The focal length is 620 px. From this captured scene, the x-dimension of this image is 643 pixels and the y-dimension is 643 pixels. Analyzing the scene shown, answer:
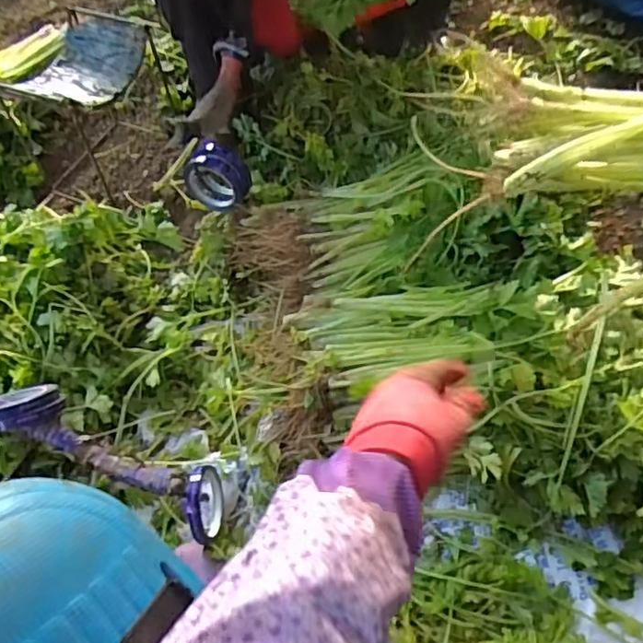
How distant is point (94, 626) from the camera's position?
30.4 centimetres

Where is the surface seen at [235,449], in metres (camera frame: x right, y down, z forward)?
(-0.113, 0.167, 0.801)

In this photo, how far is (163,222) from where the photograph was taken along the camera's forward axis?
105.8 cm

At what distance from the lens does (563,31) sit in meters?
1.270

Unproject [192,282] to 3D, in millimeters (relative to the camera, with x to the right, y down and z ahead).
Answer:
(-206, -63, 987)

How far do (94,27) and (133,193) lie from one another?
27.7 centimetres

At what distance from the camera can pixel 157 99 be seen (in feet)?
4.095

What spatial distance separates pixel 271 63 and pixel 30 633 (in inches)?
45.18

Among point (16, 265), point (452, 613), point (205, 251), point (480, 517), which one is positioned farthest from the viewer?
point (205, 251)

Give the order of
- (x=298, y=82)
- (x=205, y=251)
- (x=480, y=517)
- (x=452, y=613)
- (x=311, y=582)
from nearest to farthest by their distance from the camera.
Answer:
(x=311, y=582), (x=452, y=613), (x=480, y=517), (x=205, y=251), (x=298, y=82)

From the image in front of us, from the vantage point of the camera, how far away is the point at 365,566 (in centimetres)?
32.3

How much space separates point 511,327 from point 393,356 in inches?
5.62

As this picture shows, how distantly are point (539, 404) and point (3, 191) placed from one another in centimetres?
98.5

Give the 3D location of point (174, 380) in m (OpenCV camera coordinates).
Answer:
(-0.214, 0.087, 0.893)

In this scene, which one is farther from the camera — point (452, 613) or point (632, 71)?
point (632, 71)

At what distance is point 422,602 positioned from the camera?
0.697 m

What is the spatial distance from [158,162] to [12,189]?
0.269 metres

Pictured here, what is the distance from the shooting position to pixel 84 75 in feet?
3.404

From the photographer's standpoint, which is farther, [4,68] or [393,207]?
[4,68]

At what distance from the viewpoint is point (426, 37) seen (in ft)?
3.964

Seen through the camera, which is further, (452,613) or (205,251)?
(205,251)

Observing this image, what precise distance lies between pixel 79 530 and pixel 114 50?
923mm

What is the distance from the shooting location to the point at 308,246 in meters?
0.919
